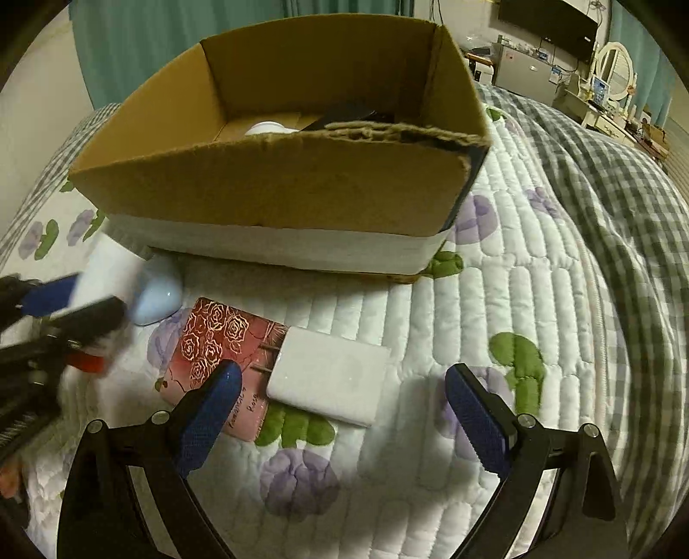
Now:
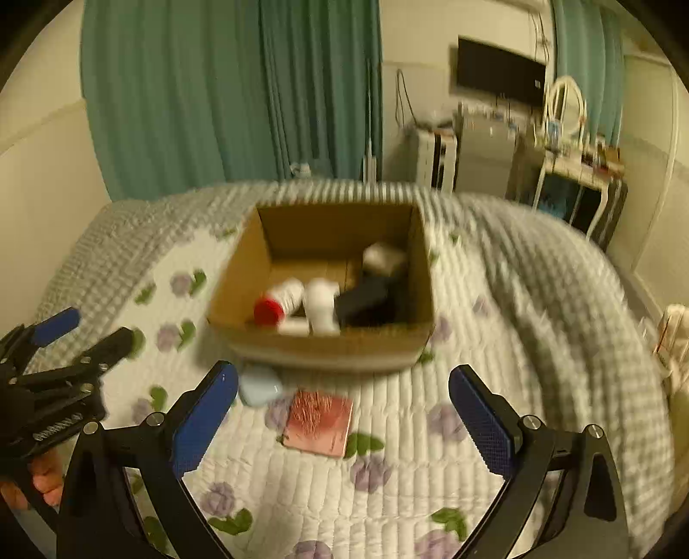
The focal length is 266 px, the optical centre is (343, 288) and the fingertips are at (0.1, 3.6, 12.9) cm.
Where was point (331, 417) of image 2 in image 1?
[241, 355]
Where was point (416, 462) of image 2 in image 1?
[388, 485]
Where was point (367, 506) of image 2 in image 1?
[283, 543]
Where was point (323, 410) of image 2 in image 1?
[230, 341]
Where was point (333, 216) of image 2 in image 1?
[315, 40]
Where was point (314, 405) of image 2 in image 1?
[216, 329]
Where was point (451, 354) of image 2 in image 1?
[493, 267]
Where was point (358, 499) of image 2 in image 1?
[268, 526]
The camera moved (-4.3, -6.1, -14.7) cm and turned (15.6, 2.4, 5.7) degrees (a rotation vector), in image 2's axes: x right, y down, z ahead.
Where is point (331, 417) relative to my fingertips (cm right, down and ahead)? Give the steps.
In image 1: (241, 355)
Lens distortion: small
Without the rotation = (241, 355) rotated by (-15.6, -2.4, -5.7) degrees = (226, 455)
Shift in x = 226 − 331 = -105 px
Pixels from centre = 226 − 343 = -117 px
Depth = (focal length × move right − pixels from centre × move ahead) ÷ shift = (266 × (-4.3) − (-117) × (-14.7)) ÷ (-105) = (-1143.8 − 1719.9) ÷ (-105) = -2863.7 ÷ (-105) = 27.3 cm
Right of the camera ≈ -1.3 cm
Down from the camera ≈ 14.4 cm
From the fingertips = (right, down, depth) − fingertips = (-1.3, 14.4, 27.3) − (0.1, 3.6, 12.9) = (-1.4, 10.8, 14.4) cm
Between the fingers? no
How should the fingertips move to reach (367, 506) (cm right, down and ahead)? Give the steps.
In image 1: (283, 543)
Lens distortion: too large to triangulate
Depth by eye ≈ 19.4 cm
Right of the camera ≈ 2.4 cm
Down from the camera ≈ 21.3 cm
From the fingertips = (right, down, depth) − fingertips = (2.4, 21.3, 19.4) − (0.1, 3.6, 12.9) = (2.3, 17.7, 6.5) cm
Between the fingers? no
